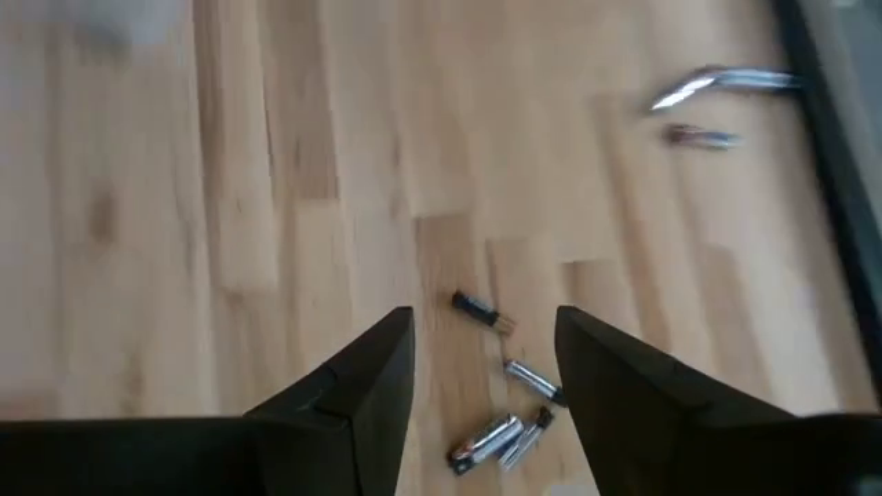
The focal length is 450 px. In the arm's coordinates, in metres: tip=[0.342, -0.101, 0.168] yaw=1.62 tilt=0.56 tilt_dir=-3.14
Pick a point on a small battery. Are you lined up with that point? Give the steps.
Small battery: pixel (500, 433)
Where the gripper would land: (460, 335)
Offset right in the image ≈ 0.024 m
Offset up in the image ≈ -0.057 m
Image right, in the arm's axes = (cos(yaw), sin(yaw)) = (cos(1.62), sin(1.62)) = (-0.049, 0.999)
Image up, in the arm's axes = (-sin(yaw), cos(yaw)) = (-0.999, -0.049)
Move = offset right × image right + offset up × image up = 0.024 × (-0.049, 0.999) + (-0.057) × (-0.999, -0.049) = (0.056, 0.027) m
New position = tip + move = (0.342, -0.101) + (0.056, 0.027) = (0.398, -0.074) m
Distance to move = √(0.056² + 0.027²) = 0.062 m
Lined up (within 0.02 m)? 0.062 ≥ 0.02, so no
